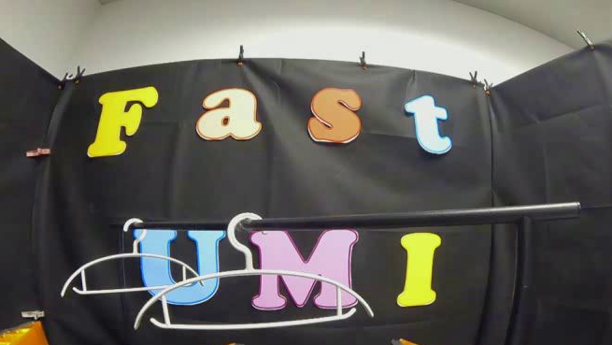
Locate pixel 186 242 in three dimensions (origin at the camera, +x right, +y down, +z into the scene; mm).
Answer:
(-374, 238, 850)

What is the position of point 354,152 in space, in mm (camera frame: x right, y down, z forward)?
(171, -81, 1042)

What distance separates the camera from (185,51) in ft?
4.324

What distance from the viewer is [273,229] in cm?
37.3

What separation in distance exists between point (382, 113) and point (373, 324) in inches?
34.21

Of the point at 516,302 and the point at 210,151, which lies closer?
the point at 516,302

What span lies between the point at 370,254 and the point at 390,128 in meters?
0.541

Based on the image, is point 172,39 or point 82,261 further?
point 172,39

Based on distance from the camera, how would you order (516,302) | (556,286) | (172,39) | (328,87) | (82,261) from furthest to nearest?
(172,39) → (328,87) → (82,261) → (556,286) → (516,302)

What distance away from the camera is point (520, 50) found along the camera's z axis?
193.9cm

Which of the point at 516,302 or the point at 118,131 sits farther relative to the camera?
the point at 118,131

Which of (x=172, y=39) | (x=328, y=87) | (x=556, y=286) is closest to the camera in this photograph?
(x=556, y=286)

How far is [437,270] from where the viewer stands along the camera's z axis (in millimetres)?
902

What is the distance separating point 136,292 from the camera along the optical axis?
790 mm

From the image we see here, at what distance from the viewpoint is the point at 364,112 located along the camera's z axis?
3.630 ft

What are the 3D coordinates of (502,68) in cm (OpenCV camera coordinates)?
(138.4, -90.6, 169.1)

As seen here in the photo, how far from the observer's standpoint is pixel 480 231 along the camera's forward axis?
3.203 ft

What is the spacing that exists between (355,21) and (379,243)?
1.629 m

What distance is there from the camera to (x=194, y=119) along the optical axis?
3.274ft

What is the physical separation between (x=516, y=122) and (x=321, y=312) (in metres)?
1.199

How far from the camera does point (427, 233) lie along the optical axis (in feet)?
3.074

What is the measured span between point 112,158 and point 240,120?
0.497m

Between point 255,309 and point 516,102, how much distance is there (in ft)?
4.730
